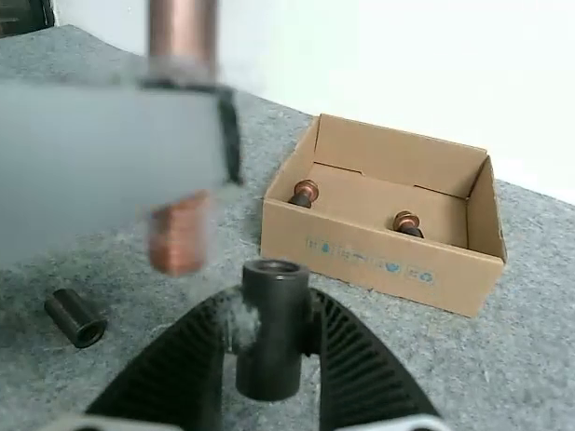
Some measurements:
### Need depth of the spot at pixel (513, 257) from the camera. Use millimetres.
~329 mm

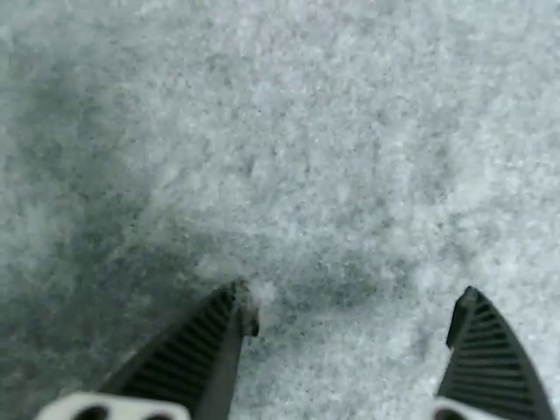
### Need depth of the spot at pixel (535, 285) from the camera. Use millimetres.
~138 mm

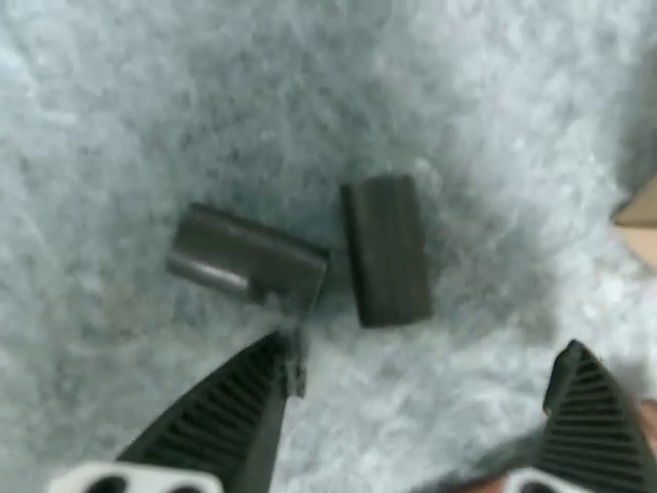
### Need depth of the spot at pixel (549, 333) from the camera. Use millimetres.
~121 mm

